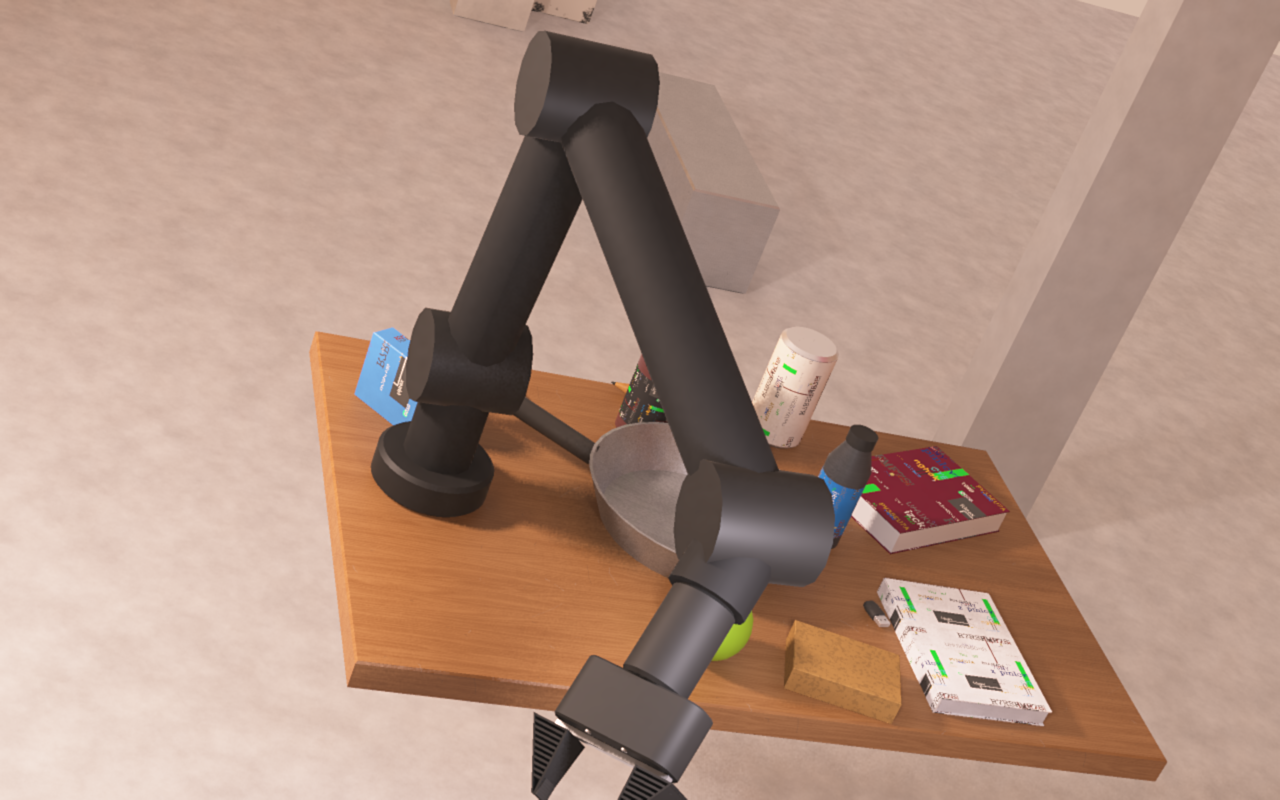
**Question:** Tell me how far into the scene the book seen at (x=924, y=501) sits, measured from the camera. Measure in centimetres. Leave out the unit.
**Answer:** 210

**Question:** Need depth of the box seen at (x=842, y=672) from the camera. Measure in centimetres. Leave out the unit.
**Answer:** 180

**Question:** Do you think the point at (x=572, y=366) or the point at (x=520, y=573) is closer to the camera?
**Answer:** point at (x=520, y=573)

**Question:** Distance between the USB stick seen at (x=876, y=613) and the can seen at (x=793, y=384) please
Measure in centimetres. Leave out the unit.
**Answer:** 30

